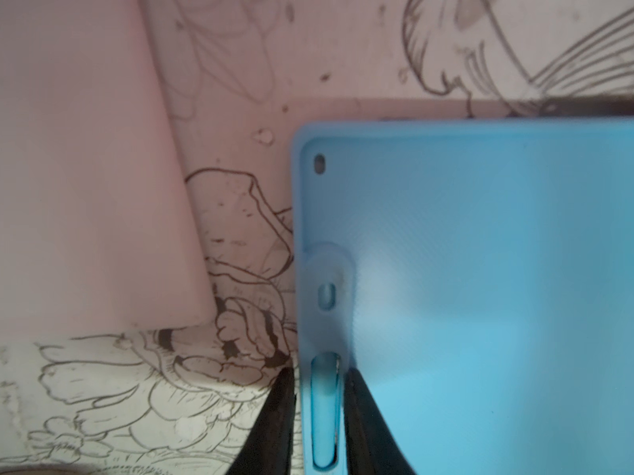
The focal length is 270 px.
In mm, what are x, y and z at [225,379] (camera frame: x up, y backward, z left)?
(-45, -93, 31)

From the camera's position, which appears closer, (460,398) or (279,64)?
(279,64)

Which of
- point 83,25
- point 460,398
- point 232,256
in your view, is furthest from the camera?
point 460,398

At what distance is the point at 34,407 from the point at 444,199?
0.468 feet

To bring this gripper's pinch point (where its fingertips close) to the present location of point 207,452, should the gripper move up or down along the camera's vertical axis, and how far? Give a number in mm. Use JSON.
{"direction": "down", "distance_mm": 31}

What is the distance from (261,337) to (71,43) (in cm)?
8.0

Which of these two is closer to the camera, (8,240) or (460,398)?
(8,240)

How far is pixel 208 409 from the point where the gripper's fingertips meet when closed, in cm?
4.2

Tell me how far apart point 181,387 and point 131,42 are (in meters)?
0.093

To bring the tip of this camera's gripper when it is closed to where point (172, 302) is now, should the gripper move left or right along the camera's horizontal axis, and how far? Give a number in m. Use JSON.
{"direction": "left", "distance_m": 0.043}

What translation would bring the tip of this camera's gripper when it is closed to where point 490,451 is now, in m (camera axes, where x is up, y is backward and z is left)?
(-0.035, -0.016, -0.072)

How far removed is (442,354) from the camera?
0.093 m

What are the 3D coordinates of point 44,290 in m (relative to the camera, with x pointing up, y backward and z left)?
(-0.013, -0.072, 0.073)

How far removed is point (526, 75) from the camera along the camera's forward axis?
63 millimetres

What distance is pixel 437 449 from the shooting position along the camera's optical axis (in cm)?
11.1

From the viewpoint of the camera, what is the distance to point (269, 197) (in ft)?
0.225

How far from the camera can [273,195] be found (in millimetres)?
68

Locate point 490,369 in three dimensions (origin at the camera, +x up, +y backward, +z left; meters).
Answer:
(-0.045, -0.097, -0.063)

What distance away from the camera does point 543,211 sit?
0.253 ft

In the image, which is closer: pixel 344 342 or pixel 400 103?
pixel 400 103

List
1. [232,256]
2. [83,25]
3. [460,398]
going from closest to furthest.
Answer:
[83,25] → [232,256] → [460,398]

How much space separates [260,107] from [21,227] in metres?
0.064

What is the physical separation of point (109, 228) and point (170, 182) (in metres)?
0.020

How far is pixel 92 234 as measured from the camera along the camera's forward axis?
67 millimetres

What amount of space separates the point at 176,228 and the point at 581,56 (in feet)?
0.351

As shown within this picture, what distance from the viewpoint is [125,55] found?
0.175 ft

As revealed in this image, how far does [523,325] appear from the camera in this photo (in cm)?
9.1
